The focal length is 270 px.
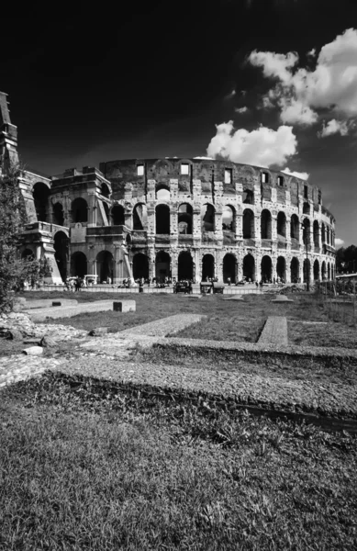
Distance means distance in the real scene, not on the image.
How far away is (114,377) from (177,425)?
2.72 ft

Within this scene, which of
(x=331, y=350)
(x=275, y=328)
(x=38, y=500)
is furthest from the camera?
(x=275, y=328)

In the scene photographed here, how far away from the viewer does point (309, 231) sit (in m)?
40.1

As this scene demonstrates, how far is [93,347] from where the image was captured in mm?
4473

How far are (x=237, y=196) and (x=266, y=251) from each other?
26.1ft

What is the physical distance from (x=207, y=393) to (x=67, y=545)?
1.41 metres

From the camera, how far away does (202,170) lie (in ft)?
110

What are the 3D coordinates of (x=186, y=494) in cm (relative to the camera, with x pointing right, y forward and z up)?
(4, 141, -113)

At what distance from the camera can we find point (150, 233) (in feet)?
106

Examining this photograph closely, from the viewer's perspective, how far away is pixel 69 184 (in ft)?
101

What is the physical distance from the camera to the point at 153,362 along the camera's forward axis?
3.74 meters

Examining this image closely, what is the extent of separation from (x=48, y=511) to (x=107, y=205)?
33298 millimetres

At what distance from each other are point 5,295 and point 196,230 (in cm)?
2891

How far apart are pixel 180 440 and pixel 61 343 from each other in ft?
11.5

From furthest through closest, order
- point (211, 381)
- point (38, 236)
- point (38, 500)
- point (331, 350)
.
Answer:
point (38, 236) > point (331, 350) > point (211, 381) > point (38, 500)

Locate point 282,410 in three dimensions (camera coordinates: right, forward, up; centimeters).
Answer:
(81, 214, -106)

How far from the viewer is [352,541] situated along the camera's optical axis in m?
1.16

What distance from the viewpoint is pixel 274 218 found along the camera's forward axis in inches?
1426

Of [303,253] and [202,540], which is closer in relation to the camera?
[202,540]

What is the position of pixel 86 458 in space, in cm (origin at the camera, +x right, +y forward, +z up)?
(-56, 168, -113)

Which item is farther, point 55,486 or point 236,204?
point 236,204

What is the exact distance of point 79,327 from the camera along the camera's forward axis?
671 cm

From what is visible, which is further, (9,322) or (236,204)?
(236,204)
